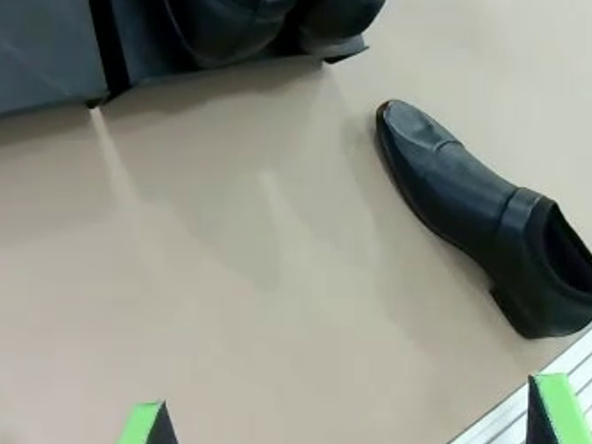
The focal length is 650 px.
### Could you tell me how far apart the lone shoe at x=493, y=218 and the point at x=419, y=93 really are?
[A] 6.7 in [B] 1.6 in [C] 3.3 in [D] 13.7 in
[A]

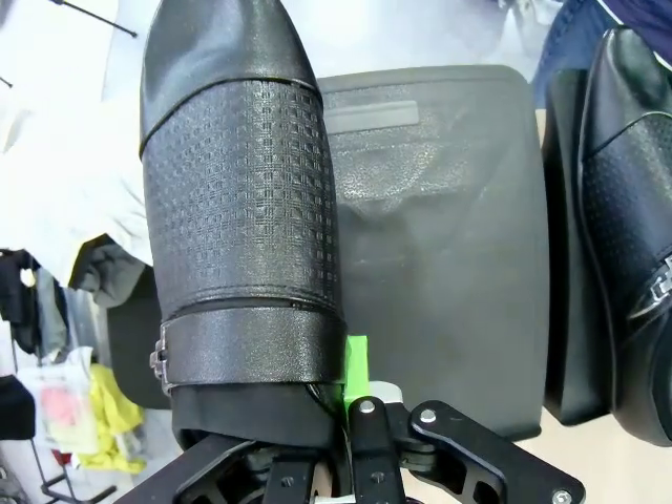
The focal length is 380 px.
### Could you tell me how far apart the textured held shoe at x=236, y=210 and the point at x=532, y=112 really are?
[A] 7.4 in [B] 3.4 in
[A]

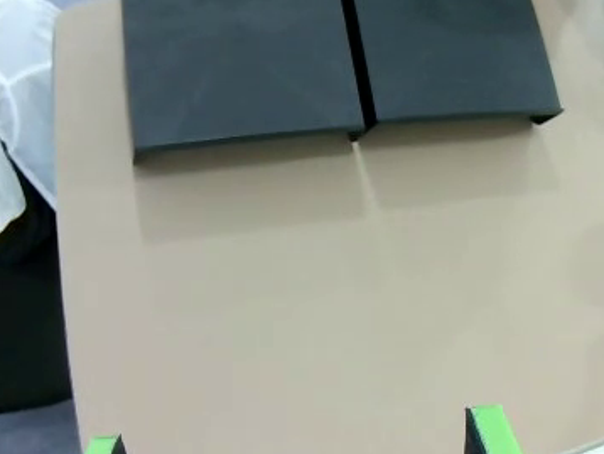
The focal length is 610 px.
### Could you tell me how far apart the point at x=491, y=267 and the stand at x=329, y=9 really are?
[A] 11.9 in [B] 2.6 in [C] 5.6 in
[A]

